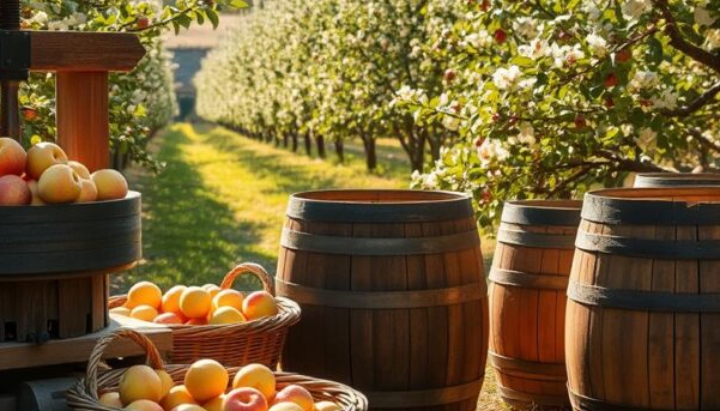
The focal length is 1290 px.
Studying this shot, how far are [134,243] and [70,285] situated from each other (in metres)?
0.26

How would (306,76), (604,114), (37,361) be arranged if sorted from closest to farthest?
(37,361) → (604,114) → (306,76)

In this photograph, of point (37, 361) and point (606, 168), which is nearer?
point (37, 361)

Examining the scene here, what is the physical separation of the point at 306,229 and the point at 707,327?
165cm

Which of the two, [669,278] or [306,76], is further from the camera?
[306,76]

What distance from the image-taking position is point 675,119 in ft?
26.3

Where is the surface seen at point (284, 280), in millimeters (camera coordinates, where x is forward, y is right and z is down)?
(5360, -314, 314)

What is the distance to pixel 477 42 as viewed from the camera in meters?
8.48

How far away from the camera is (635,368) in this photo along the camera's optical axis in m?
4.53

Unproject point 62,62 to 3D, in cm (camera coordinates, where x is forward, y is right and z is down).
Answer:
(489, -113, -54)

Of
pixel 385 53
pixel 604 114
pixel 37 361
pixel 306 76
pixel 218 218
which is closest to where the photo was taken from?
pixel 37 361

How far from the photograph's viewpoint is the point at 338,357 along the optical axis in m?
5.14

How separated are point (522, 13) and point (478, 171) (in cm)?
127

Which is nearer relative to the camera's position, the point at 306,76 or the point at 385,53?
the point at 385,53

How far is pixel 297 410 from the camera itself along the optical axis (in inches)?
162

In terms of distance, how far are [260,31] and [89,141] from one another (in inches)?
1330

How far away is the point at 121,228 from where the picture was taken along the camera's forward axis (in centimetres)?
442

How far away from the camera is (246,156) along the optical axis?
3654 cm

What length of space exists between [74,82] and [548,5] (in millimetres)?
4041

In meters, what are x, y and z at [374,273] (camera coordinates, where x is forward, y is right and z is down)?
(5.03, 0.06, 0.27)

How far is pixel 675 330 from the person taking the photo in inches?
175

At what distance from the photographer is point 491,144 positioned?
741cm

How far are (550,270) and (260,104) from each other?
30672 mm
